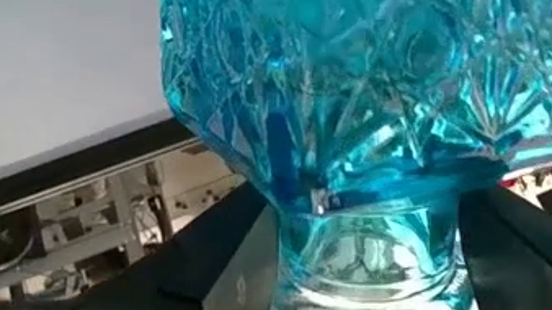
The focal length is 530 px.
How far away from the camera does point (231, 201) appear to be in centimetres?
9.0

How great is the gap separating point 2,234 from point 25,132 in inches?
5.45

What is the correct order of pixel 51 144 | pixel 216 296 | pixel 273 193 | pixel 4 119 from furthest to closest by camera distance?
pixel 51 144 > pixel 4 119 > pixel 273 193 > pixel 216 296

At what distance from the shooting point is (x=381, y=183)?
8.5cm

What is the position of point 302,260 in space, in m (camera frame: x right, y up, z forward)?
(0.005, -0.019, 0.097)

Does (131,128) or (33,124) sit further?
(131,128)

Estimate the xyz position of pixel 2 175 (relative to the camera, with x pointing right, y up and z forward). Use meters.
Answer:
(-0.195, -0.014, 0.394)

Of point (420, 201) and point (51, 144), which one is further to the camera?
point (51, 144)

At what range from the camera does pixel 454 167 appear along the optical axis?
8.6cm

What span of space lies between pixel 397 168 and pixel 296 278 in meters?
0.029

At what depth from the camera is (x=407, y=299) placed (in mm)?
98

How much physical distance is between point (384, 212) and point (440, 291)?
0.79 inches

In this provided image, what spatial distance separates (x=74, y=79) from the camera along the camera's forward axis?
0.283 m

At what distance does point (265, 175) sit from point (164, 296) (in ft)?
0.103

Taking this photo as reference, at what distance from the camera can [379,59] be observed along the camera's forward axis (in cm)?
8.0

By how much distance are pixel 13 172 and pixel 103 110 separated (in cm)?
10.3

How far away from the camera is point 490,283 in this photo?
0.283 ft

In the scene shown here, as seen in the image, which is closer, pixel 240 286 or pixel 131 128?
pixel 240 286

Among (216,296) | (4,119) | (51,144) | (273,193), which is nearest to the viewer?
(216,296)

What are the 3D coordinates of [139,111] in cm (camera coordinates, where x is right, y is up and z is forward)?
(-9.4, 3.1, 37.5)

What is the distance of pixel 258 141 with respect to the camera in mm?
88

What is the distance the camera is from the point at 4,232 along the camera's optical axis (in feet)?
1.431

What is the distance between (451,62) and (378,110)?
0.046ft
